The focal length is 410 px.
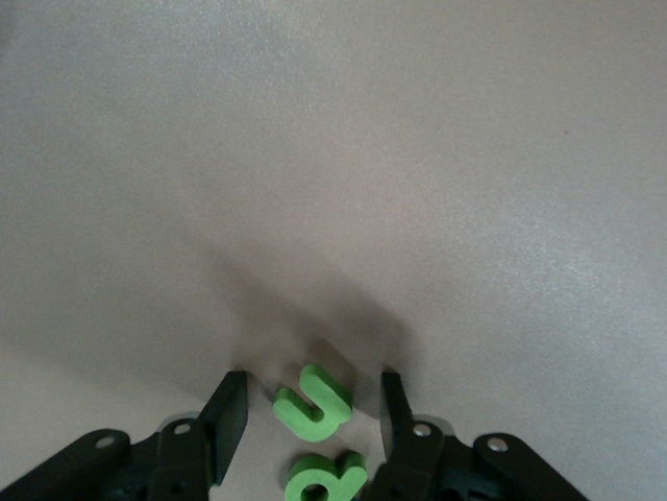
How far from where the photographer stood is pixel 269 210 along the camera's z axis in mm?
140

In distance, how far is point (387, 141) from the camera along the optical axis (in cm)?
13.5

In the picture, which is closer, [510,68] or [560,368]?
[510,68]

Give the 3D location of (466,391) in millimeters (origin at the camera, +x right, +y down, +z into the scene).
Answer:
(49, 52, 153)

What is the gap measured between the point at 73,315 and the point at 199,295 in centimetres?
4.9

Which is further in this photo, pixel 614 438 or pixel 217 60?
pixel 614 438

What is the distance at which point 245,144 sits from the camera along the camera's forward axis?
5.36 inches

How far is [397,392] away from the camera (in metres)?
0.141

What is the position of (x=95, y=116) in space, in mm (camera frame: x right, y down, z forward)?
(-82, -47, 136)

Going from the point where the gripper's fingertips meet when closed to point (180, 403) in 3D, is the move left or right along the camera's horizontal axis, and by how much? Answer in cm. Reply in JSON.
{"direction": "left", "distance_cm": 5.1}

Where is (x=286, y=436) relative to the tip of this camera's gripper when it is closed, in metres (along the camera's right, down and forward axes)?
(-0.010, 0.009, -0.005)

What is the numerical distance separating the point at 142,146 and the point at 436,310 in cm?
11.8

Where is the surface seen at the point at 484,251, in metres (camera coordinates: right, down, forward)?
(0.052, -0.001, 0.142)

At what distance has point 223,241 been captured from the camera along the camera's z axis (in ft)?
0.469

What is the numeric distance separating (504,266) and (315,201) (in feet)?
0.232

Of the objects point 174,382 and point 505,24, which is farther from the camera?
point 174,382

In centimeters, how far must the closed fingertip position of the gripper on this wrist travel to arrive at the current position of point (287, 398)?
1.9

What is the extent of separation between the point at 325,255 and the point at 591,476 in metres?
0.138

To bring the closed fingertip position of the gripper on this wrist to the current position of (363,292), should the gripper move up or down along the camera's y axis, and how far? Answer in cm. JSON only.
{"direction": "up", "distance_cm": 4.9}

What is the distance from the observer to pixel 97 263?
0.146 metres

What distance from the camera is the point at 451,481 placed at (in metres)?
0.104

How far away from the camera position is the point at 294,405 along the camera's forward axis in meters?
0.149

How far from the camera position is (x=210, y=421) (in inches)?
4.82

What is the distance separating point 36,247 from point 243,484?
121 millimetres

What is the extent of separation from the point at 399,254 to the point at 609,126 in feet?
0.264
